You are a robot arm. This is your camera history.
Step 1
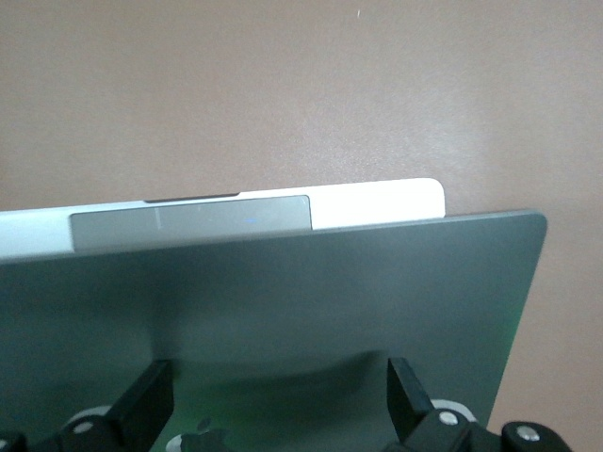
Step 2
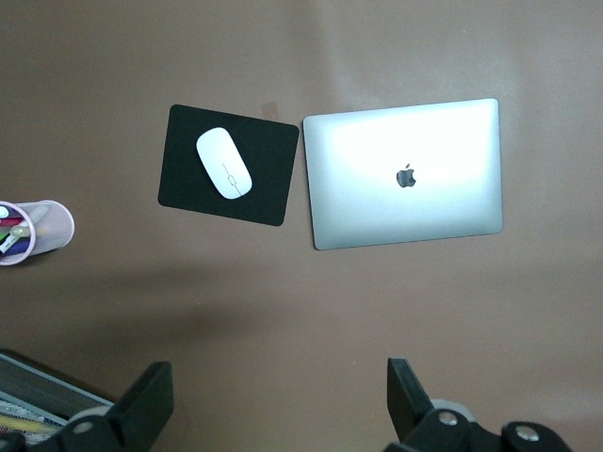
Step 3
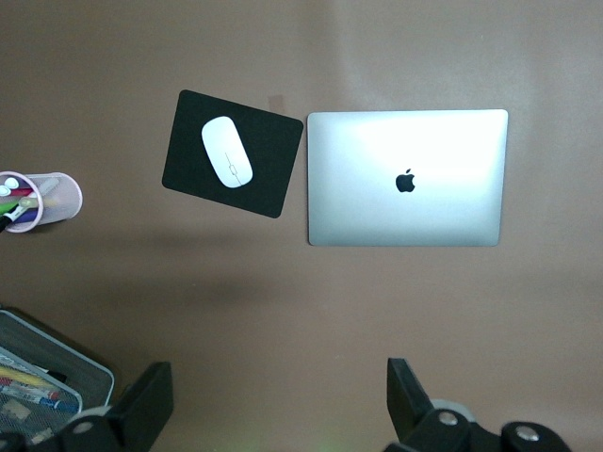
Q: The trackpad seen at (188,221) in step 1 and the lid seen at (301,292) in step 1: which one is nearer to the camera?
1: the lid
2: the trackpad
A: 1: the lid
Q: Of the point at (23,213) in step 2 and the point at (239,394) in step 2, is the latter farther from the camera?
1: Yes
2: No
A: 1: Yes
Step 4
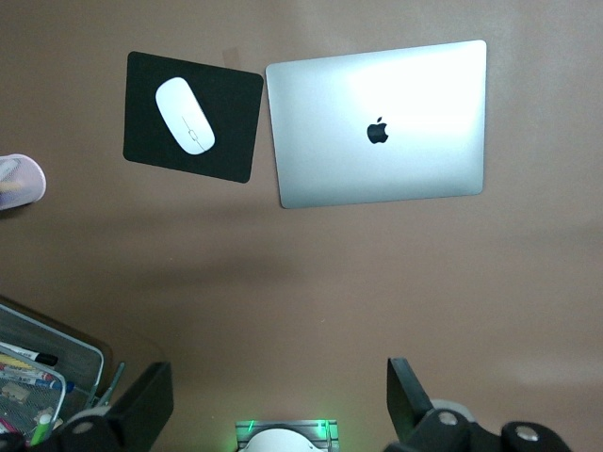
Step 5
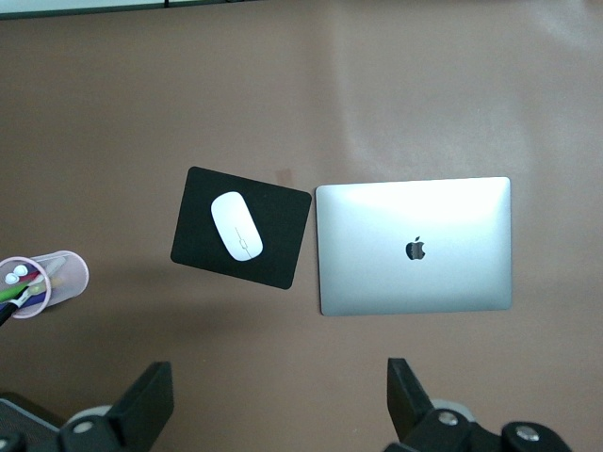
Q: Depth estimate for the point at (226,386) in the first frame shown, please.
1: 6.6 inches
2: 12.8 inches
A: 1: 6.6 inches
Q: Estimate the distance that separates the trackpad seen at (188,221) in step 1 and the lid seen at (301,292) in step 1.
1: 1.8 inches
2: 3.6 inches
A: 2: 3.6 inches
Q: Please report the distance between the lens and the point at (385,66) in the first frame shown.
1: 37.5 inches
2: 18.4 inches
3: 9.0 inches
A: 3: 9.0 inches
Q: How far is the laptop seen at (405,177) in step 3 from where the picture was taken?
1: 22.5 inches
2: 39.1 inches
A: 1: 22.5 inches
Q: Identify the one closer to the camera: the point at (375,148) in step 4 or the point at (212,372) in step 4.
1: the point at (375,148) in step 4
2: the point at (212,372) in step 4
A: 1: the point at (375,148) in step 4
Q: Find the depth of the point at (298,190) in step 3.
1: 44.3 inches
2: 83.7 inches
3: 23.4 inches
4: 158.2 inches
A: 3: 23.4 inches
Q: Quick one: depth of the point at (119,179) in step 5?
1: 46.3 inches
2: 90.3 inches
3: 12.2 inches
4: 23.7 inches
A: 4: 23.7 inches
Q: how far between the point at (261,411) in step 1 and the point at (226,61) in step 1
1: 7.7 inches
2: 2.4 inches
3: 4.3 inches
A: 1: 7.7 inches
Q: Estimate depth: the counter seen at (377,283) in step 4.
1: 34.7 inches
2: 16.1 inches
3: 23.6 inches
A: 3: 23.6 inches
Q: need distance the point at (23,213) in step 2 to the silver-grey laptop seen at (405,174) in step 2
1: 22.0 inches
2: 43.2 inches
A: 1: 22.0 inches
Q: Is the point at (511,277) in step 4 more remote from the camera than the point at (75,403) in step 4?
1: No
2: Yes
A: 1: No
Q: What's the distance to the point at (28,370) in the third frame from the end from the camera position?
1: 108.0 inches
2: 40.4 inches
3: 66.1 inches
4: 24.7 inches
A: 4: 24.7 inches
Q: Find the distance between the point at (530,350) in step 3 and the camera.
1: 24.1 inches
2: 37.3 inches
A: 1: 24.1 inches
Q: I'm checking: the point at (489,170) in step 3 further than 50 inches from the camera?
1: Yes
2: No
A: 2: No
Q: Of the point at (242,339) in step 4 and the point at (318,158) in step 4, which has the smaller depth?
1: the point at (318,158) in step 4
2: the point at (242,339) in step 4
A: 1: the point at (318,158) in step 4
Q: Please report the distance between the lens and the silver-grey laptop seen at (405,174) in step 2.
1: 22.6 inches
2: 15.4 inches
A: 1: 22.6 inches
